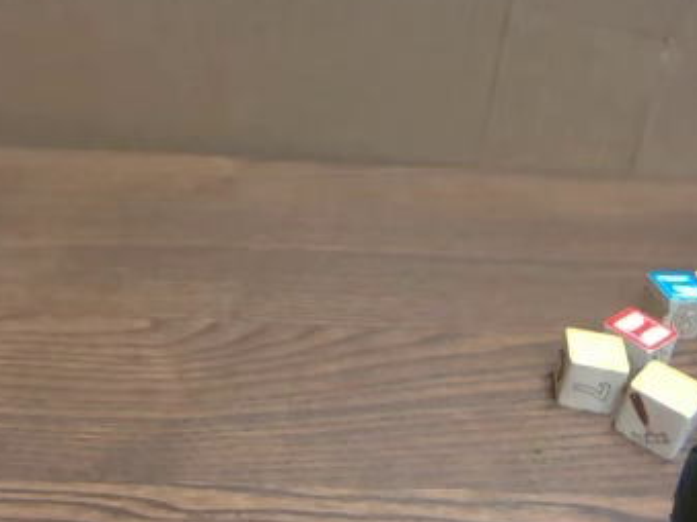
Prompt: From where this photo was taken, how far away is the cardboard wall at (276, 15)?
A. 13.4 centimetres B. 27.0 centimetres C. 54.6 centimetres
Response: C. 54.6 centimetres

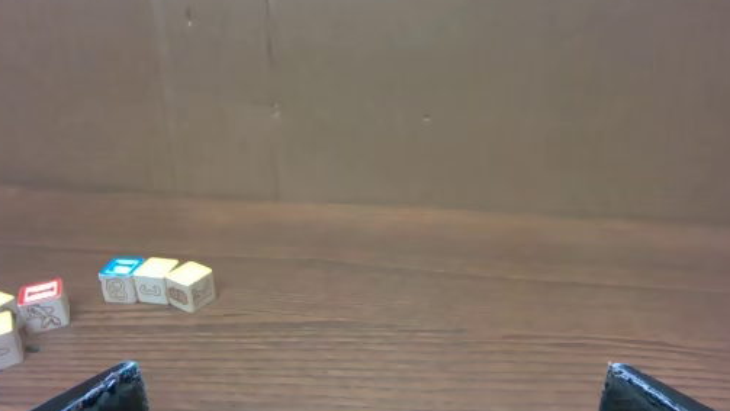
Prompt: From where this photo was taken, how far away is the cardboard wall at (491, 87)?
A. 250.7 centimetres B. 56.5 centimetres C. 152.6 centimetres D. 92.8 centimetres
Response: B. 56.5 centimetres

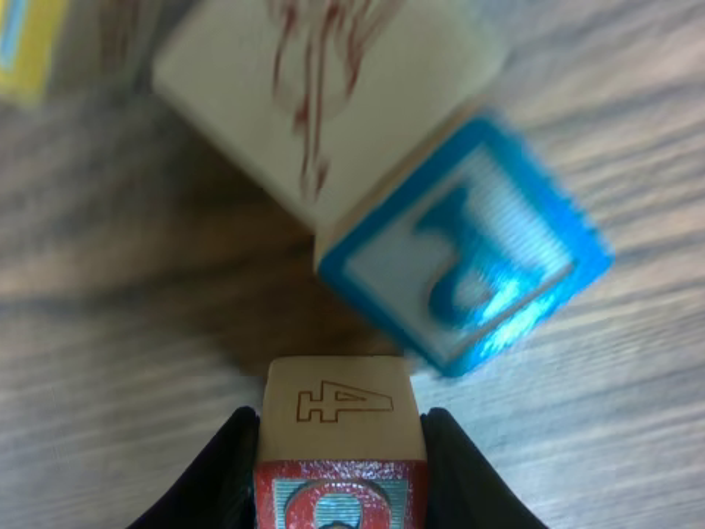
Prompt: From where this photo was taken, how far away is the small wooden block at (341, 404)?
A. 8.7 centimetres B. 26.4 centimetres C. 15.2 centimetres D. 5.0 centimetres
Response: A. 8.7 centimetres

